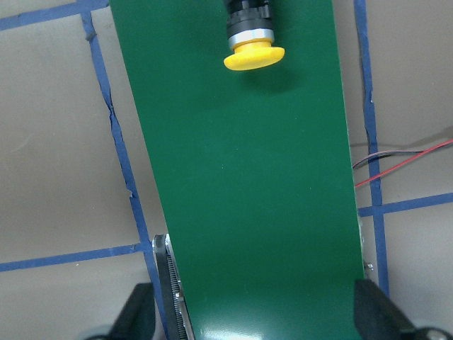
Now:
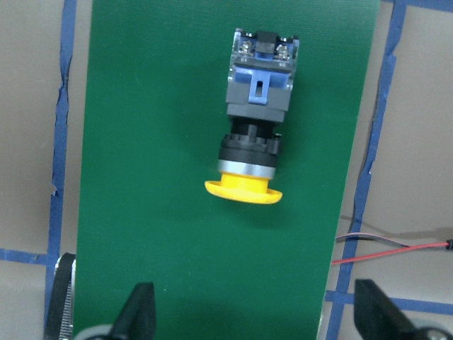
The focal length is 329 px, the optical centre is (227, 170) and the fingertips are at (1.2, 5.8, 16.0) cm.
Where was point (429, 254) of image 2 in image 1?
[443, 153]
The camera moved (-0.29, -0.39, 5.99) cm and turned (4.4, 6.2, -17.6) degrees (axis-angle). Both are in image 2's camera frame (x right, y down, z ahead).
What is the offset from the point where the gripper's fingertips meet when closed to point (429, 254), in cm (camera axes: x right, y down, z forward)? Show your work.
In image 1: (443, 153)
Lens distortion: small
Corrected for the turn = (443, 153) rotated by (-4.4, -6.2, 17.6) degrees = (389, 235)
Shift in x = 389 − 429 = -40 px
Pixels from centre = 389 − 227 = 162 px
Depth = (focal length × move right − pixels from centre × move ahead) / shift = (329 × (-0.29) − 162 × 5.99) / (-40) = (-95.41 − 970.38) / (-40) = -1065.79 / (-40) = 26.6 cm
Right of the camera = (x − centre x) × depth / focal length = (429 − 227) × 26.6 / 329 = 16.3 cm
Down from the camera = (y − centre y) × depth / focal length = (254 − 170) × 26.6 / 329 = 6.8 cm
From the fingertips = (right, down, depth) − fingertips = (16.3, 6.8, 26.6) − (1.2, 5.8, 16.0) = (15.1, 1.0, 10.6) cm
If I closed now, would that point be between the fingertips? no
